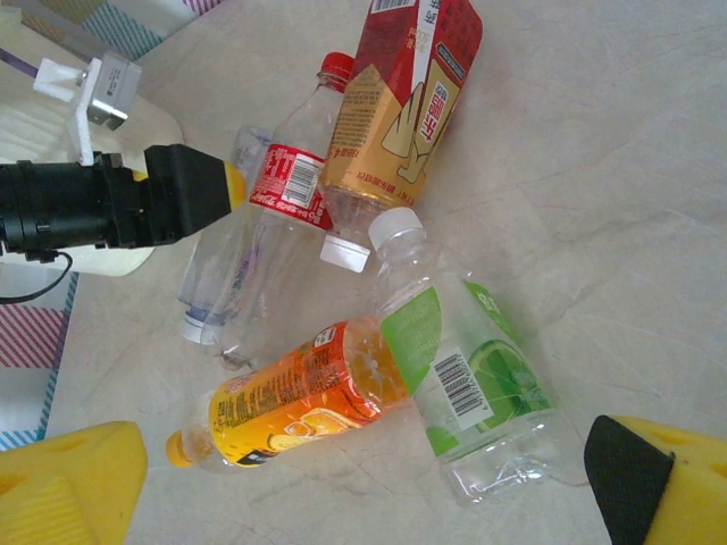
which of point column 276, row 284 and the orange-drink bottle at column 307, row 392 does the camera see from farther away -> Point column 276, row 284
which of point column 219, row 106 and the green-labelled bottle at column 466, row 375 does the camera see from farther away -> Point column 219, row 106
which of point column 284, row 73 and point column 718, row 179 does the camera see from farther away -> Point column 284, row 73
which of point column 543, row 517 and point column 423, row 499 does the camera see from farther away -> Point column 423, row 499
How far does the camera sit from point column 287, row 157? -> 31.2 centimetres
